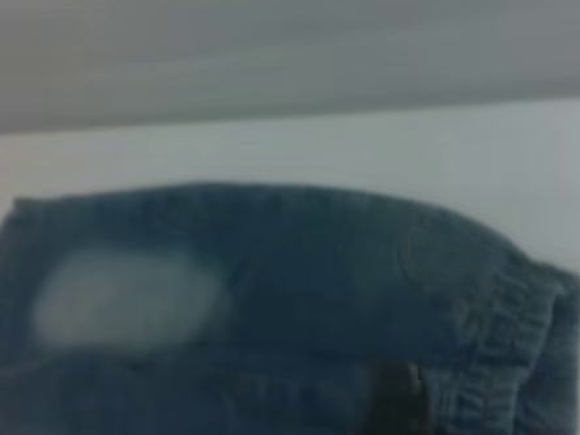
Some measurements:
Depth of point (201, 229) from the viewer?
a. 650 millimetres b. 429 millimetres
a
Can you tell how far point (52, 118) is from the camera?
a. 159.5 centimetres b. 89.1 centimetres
b
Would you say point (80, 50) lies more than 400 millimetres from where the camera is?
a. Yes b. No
a
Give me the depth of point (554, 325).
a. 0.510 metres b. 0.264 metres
a
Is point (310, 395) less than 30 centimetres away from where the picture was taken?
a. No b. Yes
a
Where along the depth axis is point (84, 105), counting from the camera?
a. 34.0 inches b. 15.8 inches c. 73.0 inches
a
